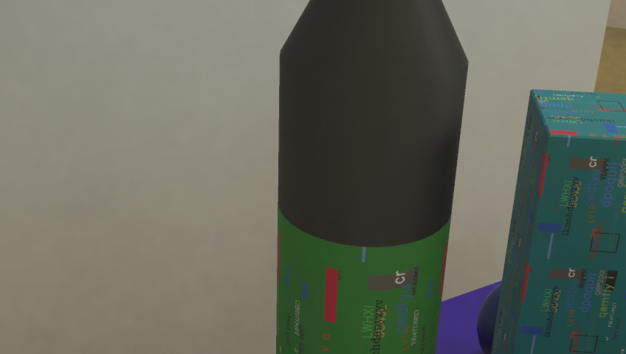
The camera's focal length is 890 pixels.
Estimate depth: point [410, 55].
15 in

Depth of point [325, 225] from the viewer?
16 in

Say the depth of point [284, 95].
16 in

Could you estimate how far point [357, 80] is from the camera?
15 in

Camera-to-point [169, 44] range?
28 in

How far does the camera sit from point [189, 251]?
32 in

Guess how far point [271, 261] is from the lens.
34 in

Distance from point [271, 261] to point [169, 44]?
10 in

